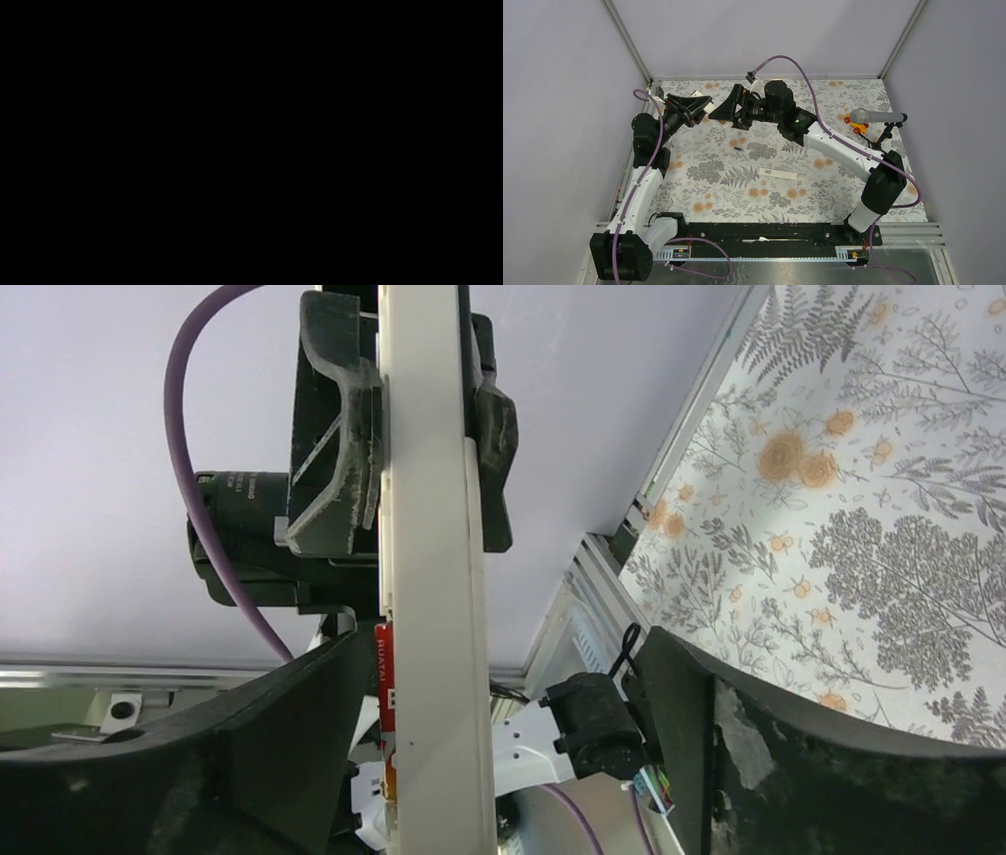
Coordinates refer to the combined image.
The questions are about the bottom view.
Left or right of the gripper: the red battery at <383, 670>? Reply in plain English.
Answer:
That's left.
